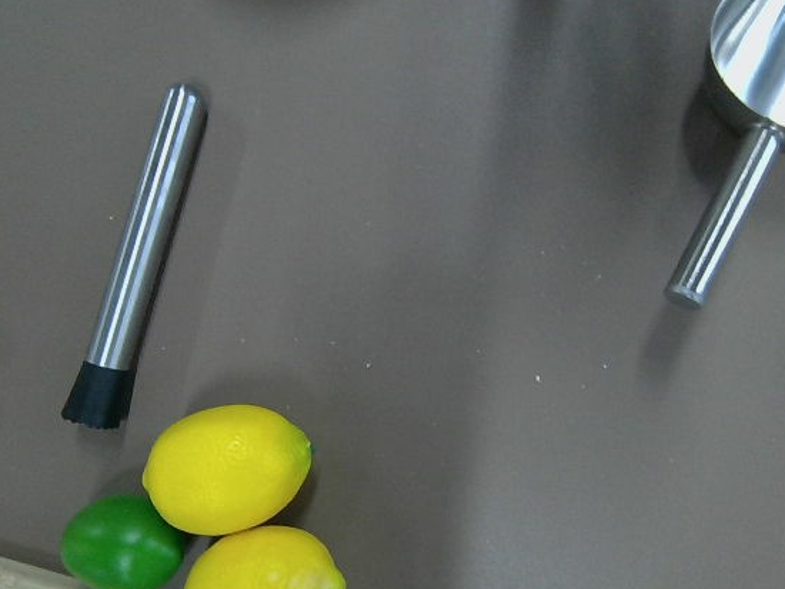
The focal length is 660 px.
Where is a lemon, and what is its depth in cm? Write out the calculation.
Pixel: (226, 467)
Endpoints: (146, 489), (309, 448)
Apparent span = sqrt((309 - 146)**2 + (489 - 448)**2) = 168 px
Real span ~ 8.5 cm
Distance from the camera = focal length * real span / apparent span = 660 * 8.5 / 168 = 33.4 cm
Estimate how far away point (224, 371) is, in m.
0.39
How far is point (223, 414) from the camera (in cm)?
34.8
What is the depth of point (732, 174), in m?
0.32
